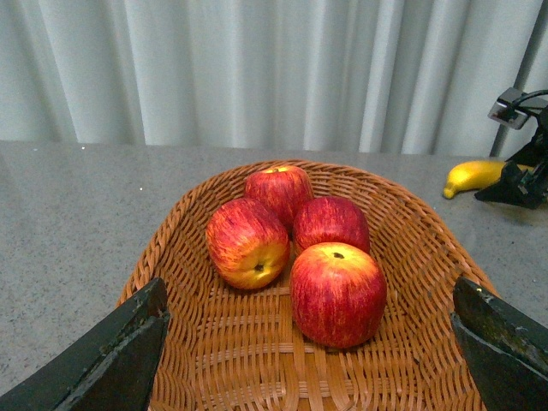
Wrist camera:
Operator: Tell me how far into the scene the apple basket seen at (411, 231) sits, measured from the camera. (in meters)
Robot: Around 0.309 m.
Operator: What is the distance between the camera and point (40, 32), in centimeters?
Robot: That's 57.4 cm.
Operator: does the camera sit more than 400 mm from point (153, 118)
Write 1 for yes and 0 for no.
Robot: 1
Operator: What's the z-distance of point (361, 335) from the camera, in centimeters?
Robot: Maybe 22.9 cm.
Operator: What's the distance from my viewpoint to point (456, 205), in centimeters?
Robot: It's about 45.9 cm away.
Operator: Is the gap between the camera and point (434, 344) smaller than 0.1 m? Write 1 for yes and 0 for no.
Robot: 0
